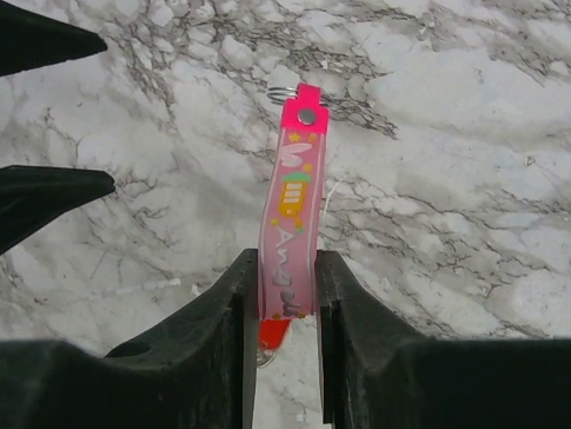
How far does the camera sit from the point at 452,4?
374 mm

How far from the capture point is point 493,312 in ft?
1.10

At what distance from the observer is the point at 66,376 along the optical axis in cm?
3.4

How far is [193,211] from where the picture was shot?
0.41 meters

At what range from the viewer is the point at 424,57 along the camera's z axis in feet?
1.23

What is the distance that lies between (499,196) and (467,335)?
107 millimetres

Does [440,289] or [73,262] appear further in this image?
[73,262]

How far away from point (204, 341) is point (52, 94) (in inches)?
18.33

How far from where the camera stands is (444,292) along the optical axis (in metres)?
0.35

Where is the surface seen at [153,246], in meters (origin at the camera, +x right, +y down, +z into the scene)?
(-0.115, 0.028, 0.414)

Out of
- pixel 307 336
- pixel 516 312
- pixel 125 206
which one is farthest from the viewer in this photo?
pixel 125 206

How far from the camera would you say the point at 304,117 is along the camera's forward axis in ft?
0.59

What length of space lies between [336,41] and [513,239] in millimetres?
219

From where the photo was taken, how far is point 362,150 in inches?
14.85

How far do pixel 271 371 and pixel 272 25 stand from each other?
29.8cm

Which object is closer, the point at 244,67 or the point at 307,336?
the point at 307,336

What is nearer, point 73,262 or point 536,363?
point 536,363

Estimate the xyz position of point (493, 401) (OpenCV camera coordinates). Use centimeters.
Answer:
(1.4, 1.3, 3.1)

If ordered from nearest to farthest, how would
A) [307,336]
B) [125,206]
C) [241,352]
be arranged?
[241,352], [307,336], [125,206]

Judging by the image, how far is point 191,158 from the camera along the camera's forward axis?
1.365 ft

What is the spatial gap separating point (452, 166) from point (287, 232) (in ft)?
0.84

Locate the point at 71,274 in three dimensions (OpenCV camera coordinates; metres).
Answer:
(-0.194, 0.054, 0.432)

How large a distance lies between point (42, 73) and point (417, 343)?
52.8 cm
